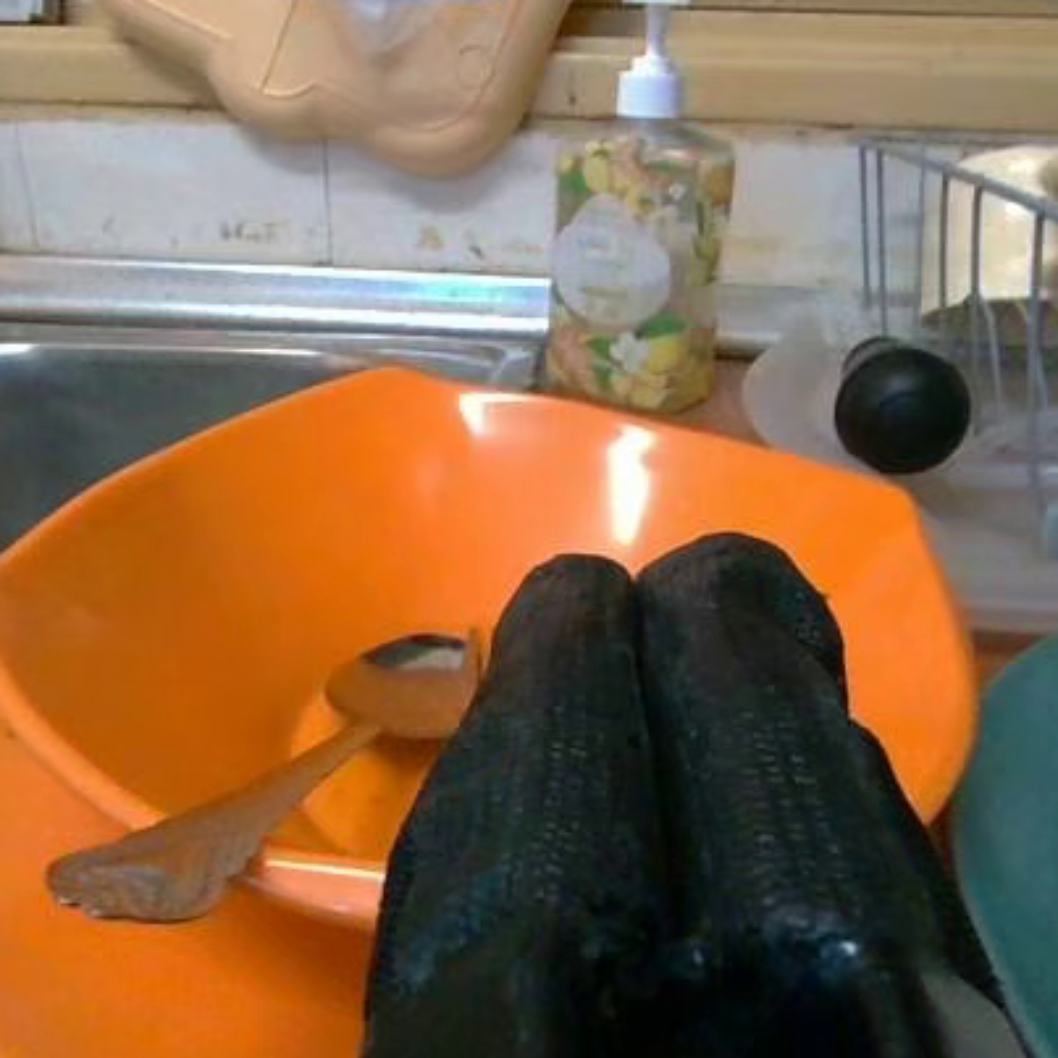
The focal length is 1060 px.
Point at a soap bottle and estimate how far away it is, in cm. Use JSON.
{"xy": [644, 187], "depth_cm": 45.5}
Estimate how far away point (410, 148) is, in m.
0.574
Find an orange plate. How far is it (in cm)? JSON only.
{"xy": [156, 639], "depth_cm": 22.8}
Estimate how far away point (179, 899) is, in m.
0.129
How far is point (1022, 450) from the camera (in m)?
0.391
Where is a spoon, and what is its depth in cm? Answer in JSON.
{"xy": [166, 870], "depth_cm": 13.3}
